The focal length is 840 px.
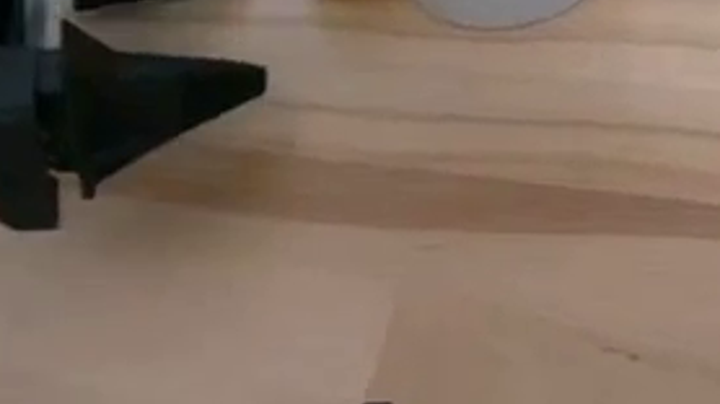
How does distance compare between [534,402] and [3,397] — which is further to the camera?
[3,397]

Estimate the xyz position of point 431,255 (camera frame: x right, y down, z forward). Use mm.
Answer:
(26, 19, 300)

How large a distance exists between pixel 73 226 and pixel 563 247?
0.647 feet

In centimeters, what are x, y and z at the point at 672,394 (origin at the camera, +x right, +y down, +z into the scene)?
(9.7, 6.0, 24.9)

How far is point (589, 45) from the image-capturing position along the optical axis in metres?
0.323

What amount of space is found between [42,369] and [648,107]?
245 millimetres

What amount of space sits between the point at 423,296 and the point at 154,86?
121mm

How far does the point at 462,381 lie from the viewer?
0.895 feet

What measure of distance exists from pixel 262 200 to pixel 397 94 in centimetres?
6.7

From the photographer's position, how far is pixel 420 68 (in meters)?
0.342

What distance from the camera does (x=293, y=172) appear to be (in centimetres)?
33.6

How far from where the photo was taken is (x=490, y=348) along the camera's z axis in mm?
276

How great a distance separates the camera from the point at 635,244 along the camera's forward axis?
0.277 metres

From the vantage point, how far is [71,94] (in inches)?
11.23

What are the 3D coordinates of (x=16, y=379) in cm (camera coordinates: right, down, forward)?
(-12.8, 6.8, 32.7)

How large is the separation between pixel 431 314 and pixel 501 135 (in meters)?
0.074

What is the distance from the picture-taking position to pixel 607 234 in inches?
11.13

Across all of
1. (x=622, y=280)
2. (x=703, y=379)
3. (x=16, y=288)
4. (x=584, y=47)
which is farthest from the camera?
(x=16, y=288)

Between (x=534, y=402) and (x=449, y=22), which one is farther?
(x=449, y=22)

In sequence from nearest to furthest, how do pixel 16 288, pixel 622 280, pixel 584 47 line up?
pixel 622 280 → pixel 584 47 → pixel 16 288

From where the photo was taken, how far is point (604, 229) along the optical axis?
0.284 meters

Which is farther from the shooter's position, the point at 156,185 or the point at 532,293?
the point at 156,185

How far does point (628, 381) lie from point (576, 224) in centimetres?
6.0
